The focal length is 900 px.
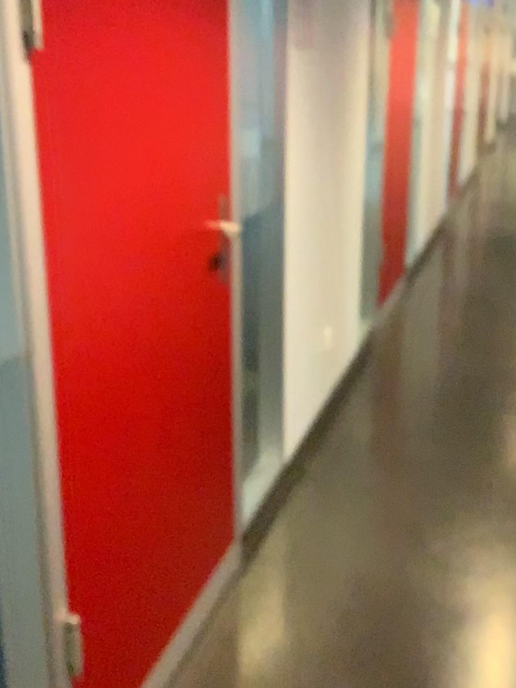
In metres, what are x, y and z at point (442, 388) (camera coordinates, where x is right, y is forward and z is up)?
(0.79, 3.87, -0.19)

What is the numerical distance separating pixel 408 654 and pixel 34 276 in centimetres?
146

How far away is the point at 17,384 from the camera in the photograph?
1497mm

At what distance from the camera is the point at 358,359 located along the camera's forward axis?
4.12 m

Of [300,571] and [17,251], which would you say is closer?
[17,251]

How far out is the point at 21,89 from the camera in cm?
137

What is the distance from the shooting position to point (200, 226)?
7.06 feet

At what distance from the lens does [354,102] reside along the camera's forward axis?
3517 millimetres

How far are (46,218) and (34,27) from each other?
0.30 m

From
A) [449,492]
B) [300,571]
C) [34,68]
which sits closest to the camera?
[34,68]

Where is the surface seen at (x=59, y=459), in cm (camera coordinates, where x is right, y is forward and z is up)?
(-35, 160, -20)

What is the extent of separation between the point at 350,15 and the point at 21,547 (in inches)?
95.6

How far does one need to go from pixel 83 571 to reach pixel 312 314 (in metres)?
1.85

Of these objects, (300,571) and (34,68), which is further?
(300,571)

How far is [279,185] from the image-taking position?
9.52ft

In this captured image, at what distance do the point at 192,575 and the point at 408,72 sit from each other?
3410 millimetres

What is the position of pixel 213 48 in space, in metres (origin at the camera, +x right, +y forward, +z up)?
(-0.11, 2.10, 0.70)

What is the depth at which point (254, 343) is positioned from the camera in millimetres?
2891

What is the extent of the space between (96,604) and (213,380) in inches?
28.1

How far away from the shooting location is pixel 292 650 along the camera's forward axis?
7.67ft

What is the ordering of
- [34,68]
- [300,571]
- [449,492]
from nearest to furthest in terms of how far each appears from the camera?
[34,68], [300,571], [449,492]

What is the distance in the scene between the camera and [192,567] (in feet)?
7.62
